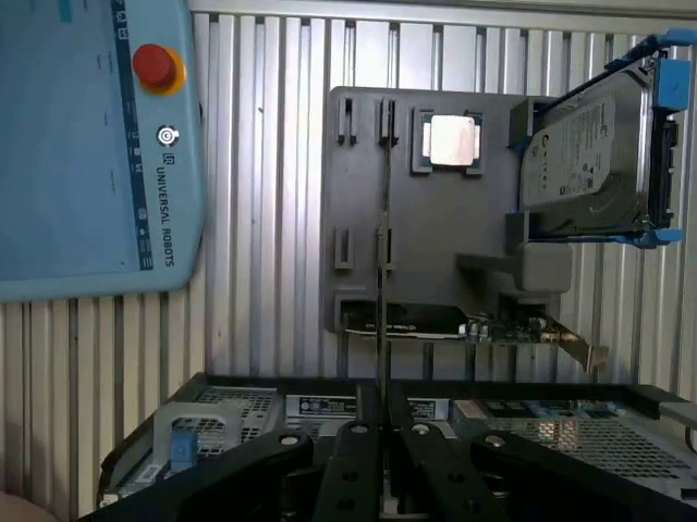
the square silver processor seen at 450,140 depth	0.37 m
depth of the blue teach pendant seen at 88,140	0.34 m
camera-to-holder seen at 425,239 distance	0.38 m
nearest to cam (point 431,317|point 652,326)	Point 431,317
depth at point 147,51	0.31 m
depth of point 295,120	0.38 m
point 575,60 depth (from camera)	0.39 m
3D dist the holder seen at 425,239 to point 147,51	0.26 m
